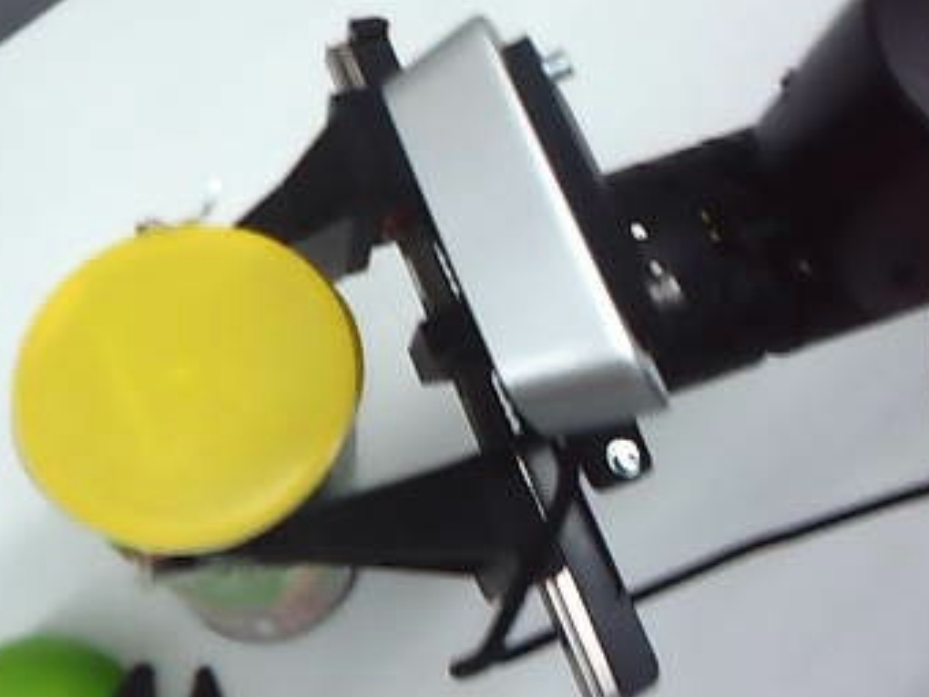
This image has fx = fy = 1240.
[INFO] object width the yellow lid at (189,373): 7.0 centimetres.
[INFO] the yellow lid at (189,373) depth value: 26.0 centimetres.
